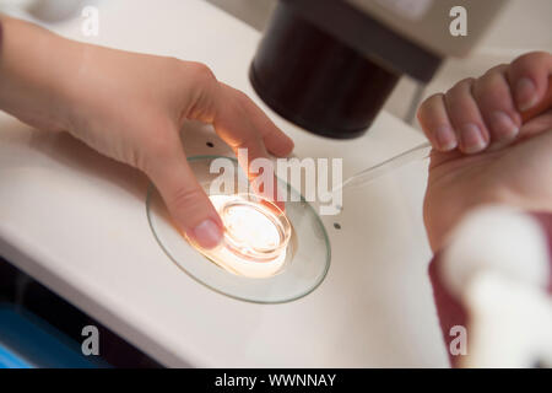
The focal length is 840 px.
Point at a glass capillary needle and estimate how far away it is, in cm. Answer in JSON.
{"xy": [387, 166], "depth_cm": 43.4}
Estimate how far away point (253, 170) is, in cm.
39.2
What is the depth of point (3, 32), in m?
0.33
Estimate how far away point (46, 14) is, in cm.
39.1
